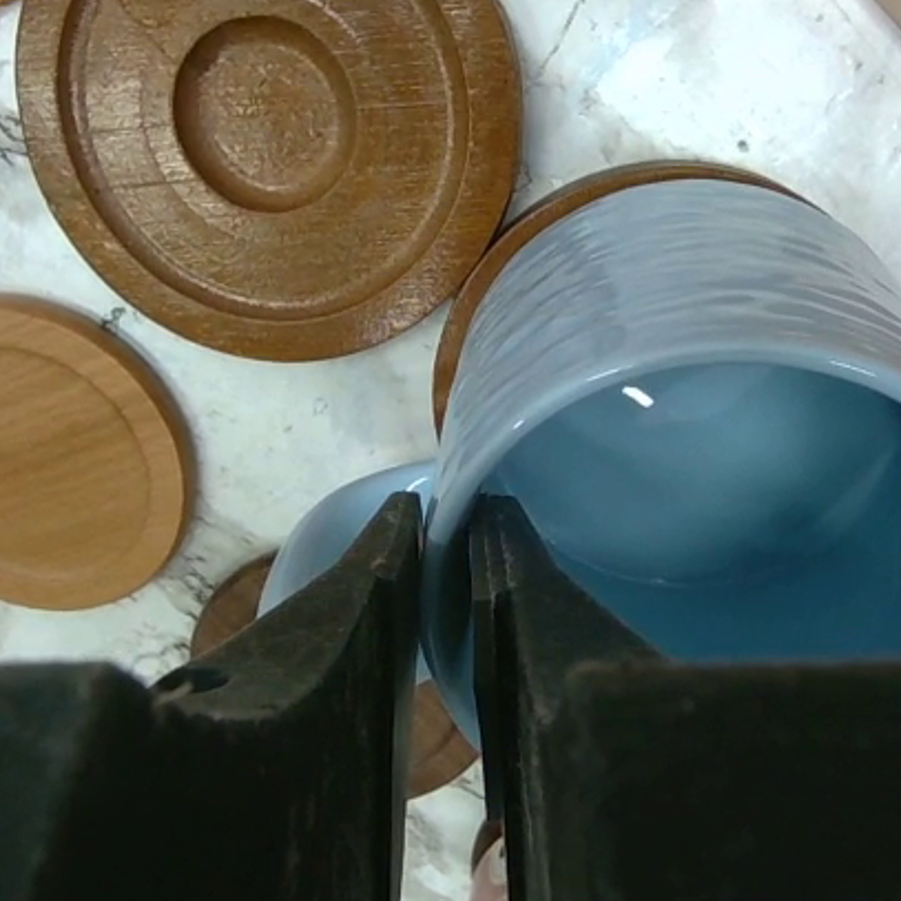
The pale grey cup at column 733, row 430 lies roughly 86 millimetres from the fingertips.
